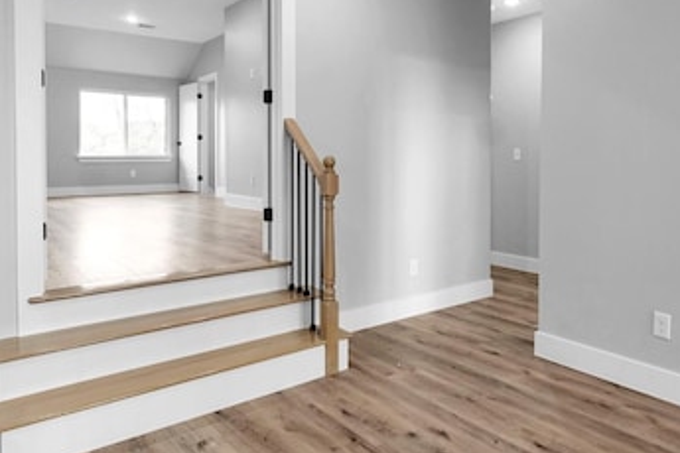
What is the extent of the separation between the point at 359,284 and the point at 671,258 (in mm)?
2007

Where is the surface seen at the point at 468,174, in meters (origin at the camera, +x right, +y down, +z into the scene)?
(1.06, -0.43, 4.55)

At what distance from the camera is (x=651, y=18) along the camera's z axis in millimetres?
2628

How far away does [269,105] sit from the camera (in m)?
3.66

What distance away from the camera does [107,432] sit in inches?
98.9

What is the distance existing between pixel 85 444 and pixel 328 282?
1353mm

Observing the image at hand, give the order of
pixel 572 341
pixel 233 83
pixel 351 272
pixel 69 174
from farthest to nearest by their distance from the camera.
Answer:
pixel 69 174
pixel 233 83
pixel 351 272
pixel 572 341

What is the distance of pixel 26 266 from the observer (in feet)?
9.21

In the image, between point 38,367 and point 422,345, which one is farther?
point 422,345

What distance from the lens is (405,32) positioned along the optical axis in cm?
407

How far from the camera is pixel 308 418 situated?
2657mm

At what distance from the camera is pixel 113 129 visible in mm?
10750

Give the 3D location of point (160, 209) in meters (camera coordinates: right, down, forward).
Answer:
(-2.37, -0.23, 8.10)

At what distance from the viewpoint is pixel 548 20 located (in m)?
3.14

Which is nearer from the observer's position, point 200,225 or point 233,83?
point 200,225

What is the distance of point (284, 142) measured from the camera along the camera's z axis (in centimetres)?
359

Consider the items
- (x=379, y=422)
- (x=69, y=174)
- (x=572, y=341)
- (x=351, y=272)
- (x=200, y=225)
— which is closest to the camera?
(x=379, y=422)

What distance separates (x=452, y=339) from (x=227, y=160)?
5.89 metres

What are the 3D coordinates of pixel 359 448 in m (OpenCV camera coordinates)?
(0.09, 0.91, 2.36)

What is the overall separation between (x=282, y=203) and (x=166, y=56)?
24.4ft

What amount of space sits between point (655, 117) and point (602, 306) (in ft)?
3.36

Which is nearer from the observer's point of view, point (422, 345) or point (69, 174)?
point (422, 345)

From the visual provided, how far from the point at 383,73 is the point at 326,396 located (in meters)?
2.24
